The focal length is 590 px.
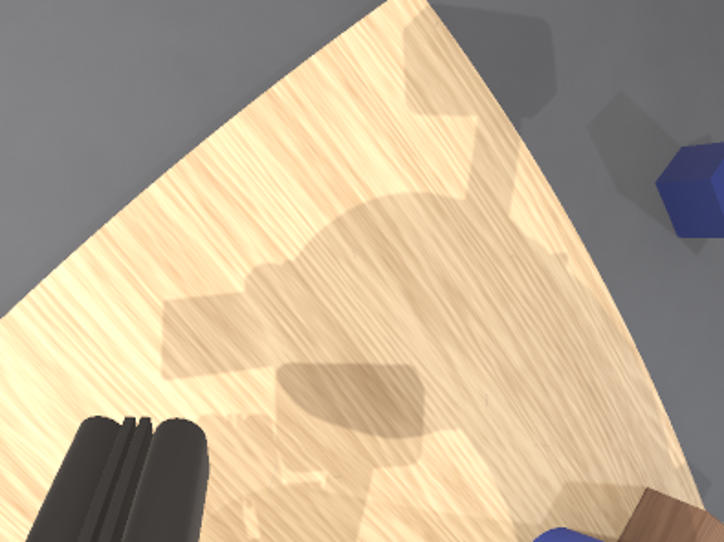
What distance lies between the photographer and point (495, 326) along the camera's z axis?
0.229m

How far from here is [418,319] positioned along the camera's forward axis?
0.699 feet

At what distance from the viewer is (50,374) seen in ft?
0.524

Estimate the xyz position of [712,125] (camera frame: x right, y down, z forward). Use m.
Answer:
(0.204, -0.081, 0.297)

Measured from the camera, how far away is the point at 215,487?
7.25 inches

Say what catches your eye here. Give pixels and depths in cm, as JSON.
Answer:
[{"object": "block", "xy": [675, 533], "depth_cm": 25.3}, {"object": "cube", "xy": [706, 191], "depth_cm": 24.8}]

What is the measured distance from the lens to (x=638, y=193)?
0.267 metres

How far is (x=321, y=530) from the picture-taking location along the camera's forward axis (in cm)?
20.2

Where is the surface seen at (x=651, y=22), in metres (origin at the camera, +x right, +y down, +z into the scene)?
(0.156, -0.128, 0.271)

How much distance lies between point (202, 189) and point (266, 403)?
7.3 centimetres

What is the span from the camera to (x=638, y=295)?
270 mm

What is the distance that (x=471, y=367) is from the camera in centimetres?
22.5
